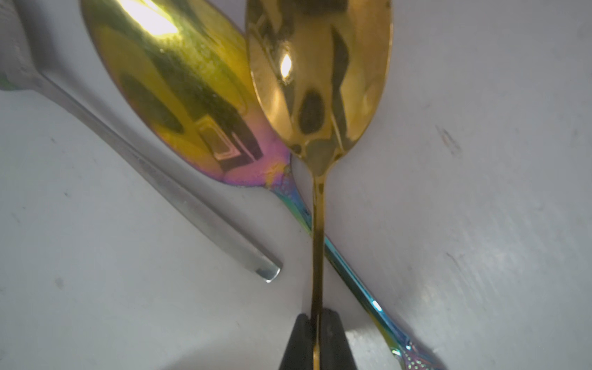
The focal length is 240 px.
1. Which is nearer to the camera, would you say: point 492,94 or point 241,262?
Point 492,94.
2. I want to know how far point 254,357 is from the camera.
11.1 centimeters.
3. Please give distance of point 126,317 from point 418,176.
14.7 centimeters.
4. Would point 418,176 be more than 4 centimeters from the camera in this shot? (yes/no)
Yes.
